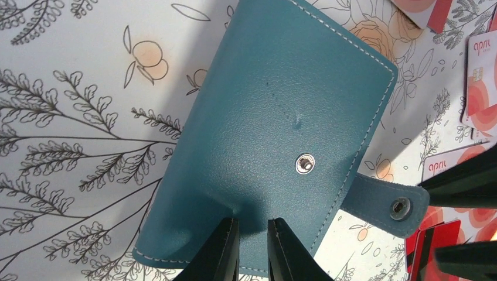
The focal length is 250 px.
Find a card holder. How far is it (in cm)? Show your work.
Position in the image: (299, 83)
Edges: (189, 117), (422, 215)
Apparent size = √((422 − 189)² + (215 − 117)²) = 253 px
True size ≈ 9.0 cm
Distance = focal length × true size ÷ apparent size = 250 × 9.0 ÷ 253 = 8.9 cm
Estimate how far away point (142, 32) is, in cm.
8.5
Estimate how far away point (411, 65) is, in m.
0.147
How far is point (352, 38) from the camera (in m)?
0.093
